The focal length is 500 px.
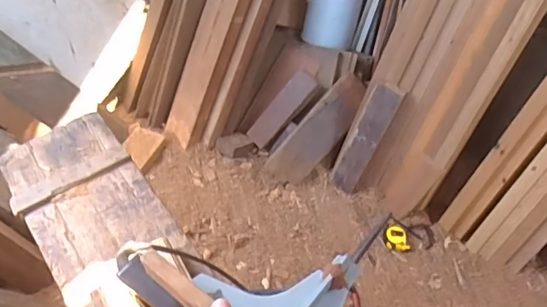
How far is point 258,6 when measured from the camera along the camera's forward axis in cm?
135.7

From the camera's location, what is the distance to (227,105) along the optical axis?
1.49m

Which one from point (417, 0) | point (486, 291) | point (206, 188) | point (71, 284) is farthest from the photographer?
point (206, 188)

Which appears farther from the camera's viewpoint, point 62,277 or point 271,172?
point 271,172

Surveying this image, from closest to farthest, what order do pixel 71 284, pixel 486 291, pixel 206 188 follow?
pixel 71 284
pixel 486 291
pixel 206 188

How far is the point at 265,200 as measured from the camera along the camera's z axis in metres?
1.46

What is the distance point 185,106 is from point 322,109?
16.69 inches

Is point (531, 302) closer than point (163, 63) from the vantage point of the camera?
Yes

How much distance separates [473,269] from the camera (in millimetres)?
1362

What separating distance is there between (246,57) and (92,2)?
1.596ft

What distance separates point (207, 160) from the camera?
1521 mm

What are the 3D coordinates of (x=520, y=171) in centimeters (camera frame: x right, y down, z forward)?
(62.4, 4.6, 125.3)

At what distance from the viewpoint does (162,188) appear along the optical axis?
1.46 metres

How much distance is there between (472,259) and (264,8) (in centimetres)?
90.8

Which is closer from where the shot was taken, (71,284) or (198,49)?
(71,284)

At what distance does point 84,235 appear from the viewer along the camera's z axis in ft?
2.46

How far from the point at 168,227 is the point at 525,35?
875mm

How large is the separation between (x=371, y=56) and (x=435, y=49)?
1.139ft

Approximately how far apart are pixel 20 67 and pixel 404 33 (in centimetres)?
98.7

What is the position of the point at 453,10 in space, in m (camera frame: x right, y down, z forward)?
(0.419, -0.332, 1.153)

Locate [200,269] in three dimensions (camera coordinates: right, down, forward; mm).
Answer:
(-106, 167, 717)

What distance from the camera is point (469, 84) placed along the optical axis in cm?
121.0

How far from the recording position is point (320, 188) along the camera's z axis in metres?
1.52
